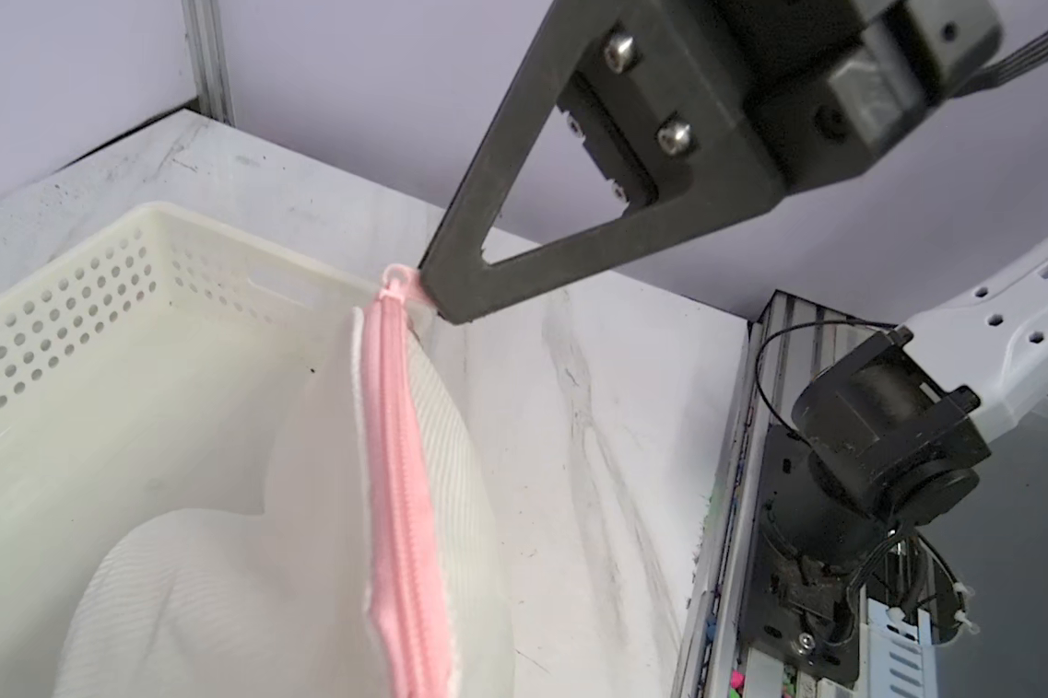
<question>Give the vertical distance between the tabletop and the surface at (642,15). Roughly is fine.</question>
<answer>32 cm.</answer>
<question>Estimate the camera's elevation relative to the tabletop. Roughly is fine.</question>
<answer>36 cm.</answer>
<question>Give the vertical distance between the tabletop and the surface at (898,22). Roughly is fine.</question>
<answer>33 cm.</answer>
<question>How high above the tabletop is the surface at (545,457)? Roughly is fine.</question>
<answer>0 cm.</answer>
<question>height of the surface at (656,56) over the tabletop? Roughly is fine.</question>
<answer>32 cm.</answer>
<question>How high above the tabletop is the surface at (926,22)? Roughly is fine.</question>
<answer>33 cm.</answer>
